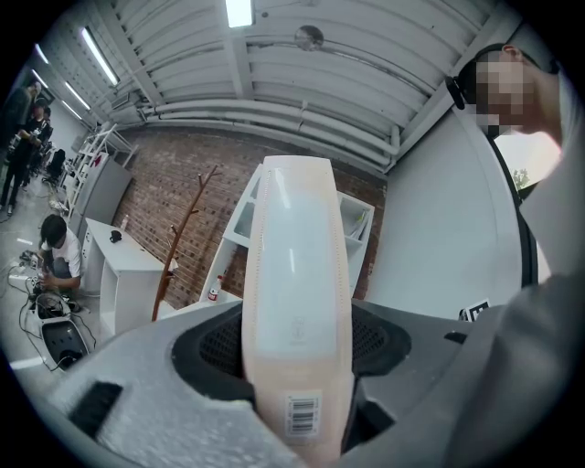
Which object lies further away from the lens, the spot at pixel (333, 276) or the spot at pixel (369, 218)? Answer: The spot at pixel (369, 218)
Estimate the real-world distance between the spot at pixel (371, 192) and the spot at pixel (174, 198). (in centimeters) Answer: Around 227.2 cm
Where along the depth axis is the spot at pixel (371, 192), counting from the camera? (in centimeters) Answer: Around 141.5 cm
